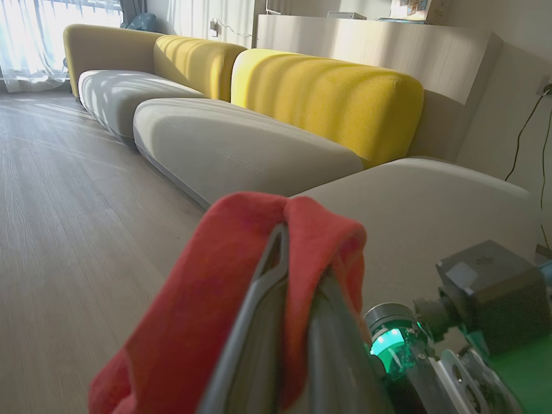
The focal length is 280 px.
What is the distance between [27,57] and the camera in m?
2.87

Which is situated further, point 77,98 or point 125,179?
point 77,98

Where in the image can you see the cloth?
(194, 322)

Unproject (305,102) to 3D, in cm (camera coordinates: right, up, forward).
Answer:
(14.4, 52.0, 138.6)

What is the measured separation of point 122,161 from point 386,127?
1.41 metres

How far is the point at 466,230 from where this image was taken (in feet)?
2.01

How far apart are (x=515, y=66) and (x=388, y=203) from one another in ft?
3.50

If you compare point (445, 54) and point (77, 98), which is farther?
point (77, 98)

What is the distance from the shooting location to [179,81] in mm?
2235

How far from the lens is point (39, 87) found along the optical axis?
290.5 cm

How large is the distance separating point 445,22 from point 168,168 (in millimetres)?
1510

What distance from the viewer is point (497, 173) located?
1.25 m

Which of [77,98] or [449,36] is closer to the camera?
[449,36]

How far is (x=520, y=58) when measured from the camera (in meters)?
1.08

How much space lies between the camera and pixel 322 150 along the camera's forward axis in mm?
1053

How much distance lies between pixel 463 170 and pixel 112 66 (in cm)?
277.0

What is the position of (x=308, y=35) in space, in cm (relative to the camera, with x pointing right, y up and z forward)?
(19.8, 105.4, 168.6)

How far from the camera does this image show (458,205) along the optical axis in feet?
2.36
